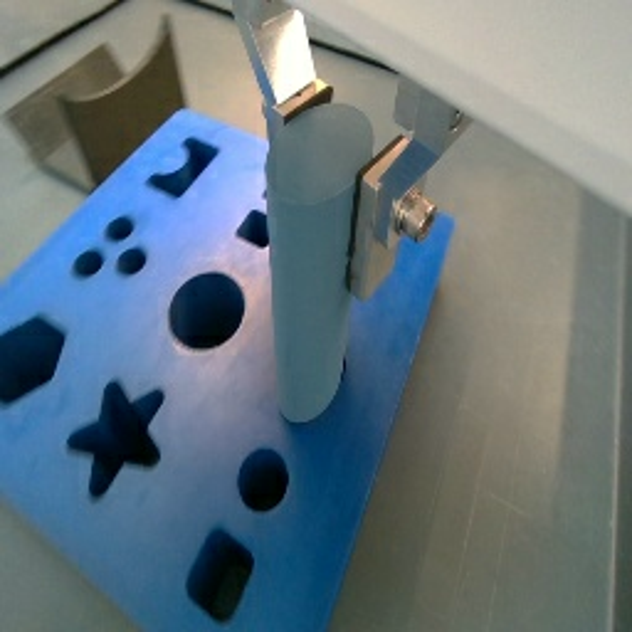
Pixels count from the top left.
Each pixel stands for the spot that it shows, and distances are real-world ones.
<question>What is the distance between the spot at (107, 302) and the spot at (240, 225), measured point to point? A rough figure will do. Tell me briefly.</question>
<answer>The distance is about 9 cm.</answer>
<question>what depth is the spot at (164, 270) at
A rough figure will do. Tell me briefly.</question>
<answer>It's about 23 cm away.</answer>
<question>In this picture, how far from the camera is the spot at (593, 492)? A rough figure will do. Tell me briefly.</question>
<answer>22 cm or so.</answer>
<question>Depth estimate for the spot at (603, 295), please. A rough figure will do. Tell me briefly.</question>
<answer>The camera is 29 cm from the spot at (603, 295).</answer>
